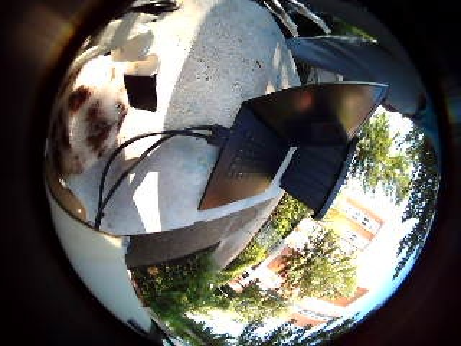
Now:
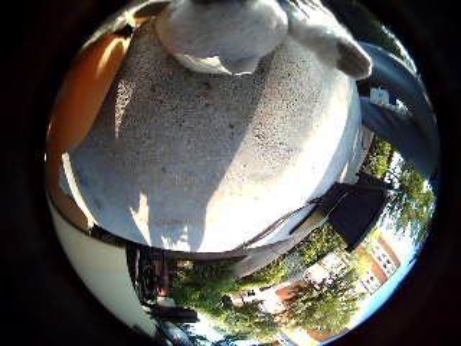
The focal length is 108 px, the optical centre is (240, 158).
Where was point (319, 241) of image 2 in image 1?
[288, 211]
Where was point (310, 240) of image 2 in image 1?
[279, 211]
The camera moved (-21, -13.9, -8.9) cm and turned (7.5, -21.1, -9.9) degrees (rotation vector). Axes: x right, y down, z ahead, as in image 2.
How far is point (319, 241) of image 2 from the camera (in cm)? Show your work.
Same point in image 1: (288, 211)
Lens distortion: too large to triangulate
Depth by eye ≈ 263.6 cm
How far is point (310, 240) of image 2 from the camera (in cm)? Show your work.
Same point in image 1: (279, 211)
Lens distortion: too large to triangulate
Depth by eye ≈ 286.4 cm
